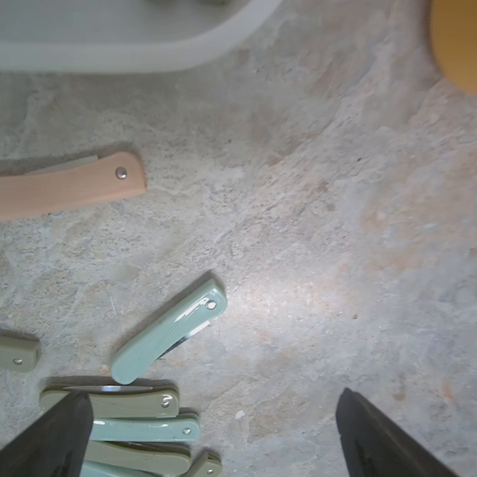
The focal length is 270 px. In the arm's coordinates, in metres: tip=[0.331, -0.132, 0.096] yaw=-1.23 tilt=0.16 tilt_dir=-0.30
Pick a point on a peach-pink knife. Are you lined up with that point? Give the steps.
Peach-pink knife: at (47, 187)
Where the gripper would land: (205, 290)
Error right in the picture ≈ -0.080 m
Error up in the picture ≈ 0.061 m
Picture right, in the arm's axes = (cos(yaw), sin(yaw)) = (cos(-1.23), sin(-1.23)) = (0.334, -0.942)
Picture up, in the arm's axes = (-sin(yaw), cos(yaw)) = (0.942, 0.334)
Move = error right × picture right + error up × picture up = -0.080 × (0.334, -0.942) + 0.061 × (0.942, 0.334) = (0.031, 0.096) m
Goal = tip + move = (0.331, -0.132) + (0.031, 0.096) = (0.362, -0.036) m
Distance to move = √(0.031² + 0.096²) = 0.101 m
Lined up (within 0.02 m)? 0.101 ≥ 0.02, so no
